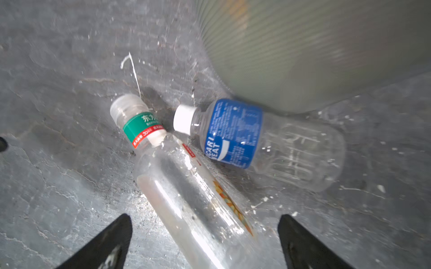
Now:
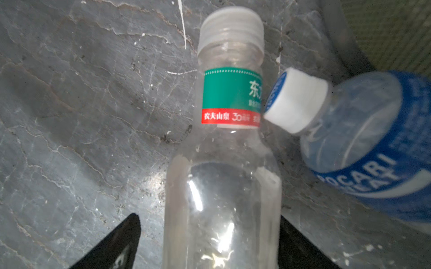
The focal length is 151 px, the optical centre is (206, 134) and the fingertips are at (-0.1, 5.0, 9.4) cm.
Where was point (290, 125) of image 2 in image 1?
[186, 131]
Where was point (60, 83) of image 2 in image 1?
[67, 130]
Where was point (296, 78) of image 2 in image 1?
[182, 108]
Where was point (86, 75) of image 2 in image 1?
[83, 123]
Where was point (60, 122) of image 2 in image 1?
[67, 154]
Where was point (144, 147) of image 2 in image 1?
[121, 161]
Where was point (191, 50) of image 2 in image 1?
[143, 98]
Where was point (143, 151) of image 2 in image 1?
[120, 163]
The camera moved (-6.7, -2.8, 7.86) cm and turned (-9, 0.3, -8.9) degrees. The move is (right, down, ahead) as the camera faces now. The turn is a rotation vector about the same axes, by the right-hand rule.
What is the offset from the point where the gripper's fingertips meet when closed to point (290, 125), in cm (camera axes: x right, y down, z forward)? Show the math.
In image 1: (186, 131)
Lens distortion: small
Corrected for the turn = (186, 131) rotated by (9, -0.3, 8.9) degrees = (187, 104)
Parallax in x = 187 - 290 = -103 px
Pixels from centre = 187 - 206 = -19 px
Depth = (focal length · move right - pixels from centre · move ahead) / parallax = (151 · (-6.7) - (-19) · 7.86) / (-103) = (-1011.7 - (-149.34)) / (-103) = -862.36 / (-103) = 8.4 cm
Right of the camera = (x - centre x) · depth / focal length = (290 - 206) · 8.4 / 151 = 4.7 cm
Down from the camera = (y - centre y) · depth / focal length = (125 - 134) · 8.4 / 151 = -0.5 cm
Offset = (right, down, depth) - fingertips = (4.7, -0.5, 8.4) - (-0.1, 5.0, 9.4) = (4.8, -5.5, -1.0) cm
Would closing now pinch that exact spot? no
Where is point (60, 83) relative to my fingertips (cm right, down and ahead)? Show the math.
In image 1: (67, 130)
Lens distortion: small
Corrected for the turn = (67, 130) rotated by (9, -0.3, 8.9) degrees = (66, 84)
Parallax in x = 66 - 60 = 6 px, too small to triangulate
Depth by eye ≈ 14.0 cm
Right of the camera ≈ -13.5 cm
Down from the camera ≈ -4.5 cm
Offset = (right, down, depth) - fingertips = (-13.5, -4.5, 14.0) - (-0.1, 5.0, 9.4) = (-13.4, -9.5, 4.6) cm
Would closing now pinch that exact spot? no
